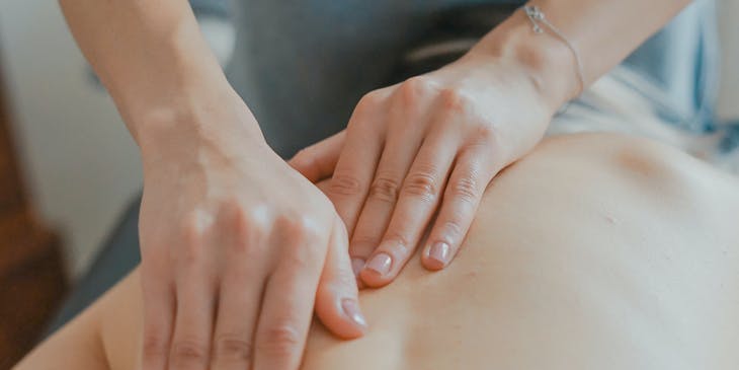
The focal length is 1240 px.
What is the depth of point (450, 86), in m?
0.611
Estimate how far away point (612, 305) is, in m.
0.514
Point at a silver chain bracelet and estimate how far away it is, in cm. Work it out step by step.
Location: (538, 28)
Edge pixels: (528, 5), (584, 89)
Apparent size = sqrt((584 - 528)^2 + (89 - 5)^2) = 101 px
True size ≈ 5.5 cm
Distance from the camera = focal length * true size / apparent size = 1240 * 5.5 / 101 = 67.5 cm
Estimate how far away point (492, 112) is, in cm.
60.7
